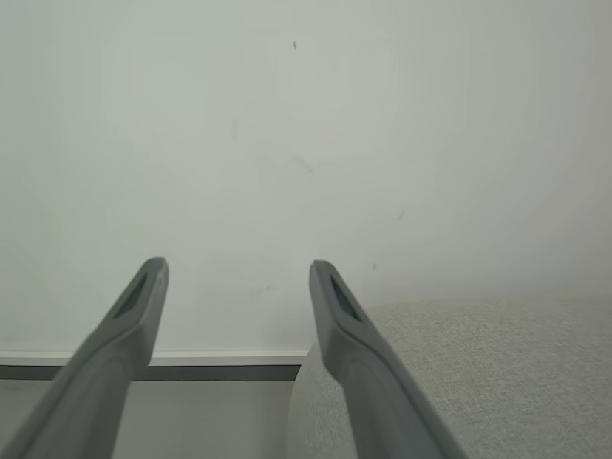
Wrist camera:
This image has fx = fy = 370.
Work out which of the point at <19, 303> and the point at <485, 413> is closer to the camera.
=> the point at <485, 413>
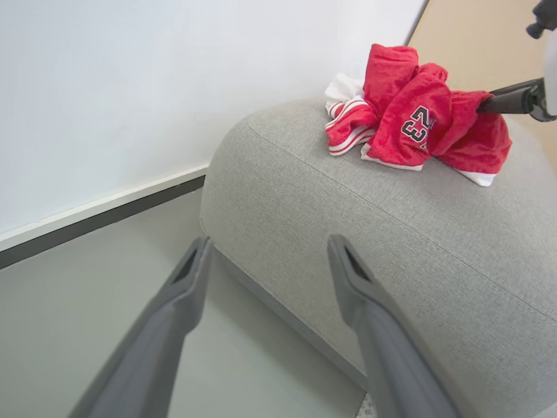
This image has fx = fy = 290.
Work out which of the point at <340, 402> and the point at <398, 332> is closer to the camera.
=> the point at <398, 332>
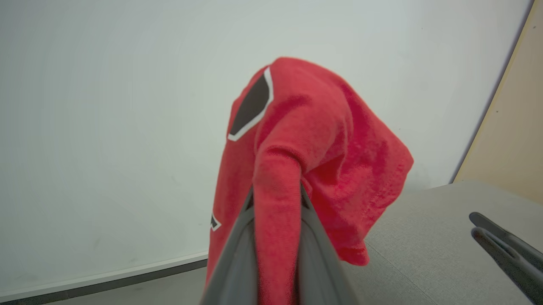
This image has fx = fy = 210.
Work out which of the point at <424, 142> and the point at <104, 278> is closer to the camera.
=> the point at <104, 278>
